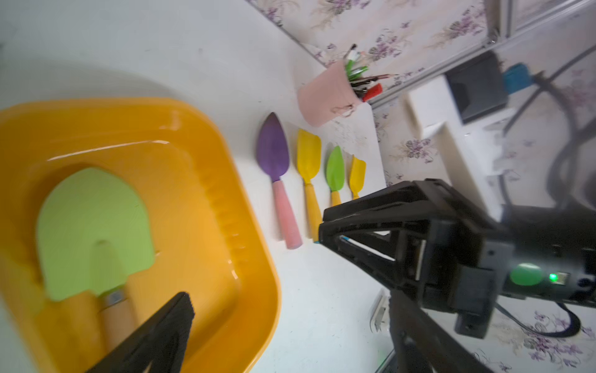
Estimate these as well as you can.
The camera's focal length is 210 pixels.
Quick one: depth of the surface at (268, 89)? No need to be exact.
0.39 metres.

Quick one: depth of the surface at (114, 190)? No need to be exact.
0.19 metres.

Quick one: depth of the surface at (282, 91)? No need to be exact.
0.42 metres.

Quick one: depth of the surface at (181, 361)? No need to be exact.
0.09 metres.

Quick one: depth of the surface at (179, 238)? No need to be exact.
0.23 metres.

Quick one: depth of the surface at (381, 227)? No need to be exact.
0.15 metres.

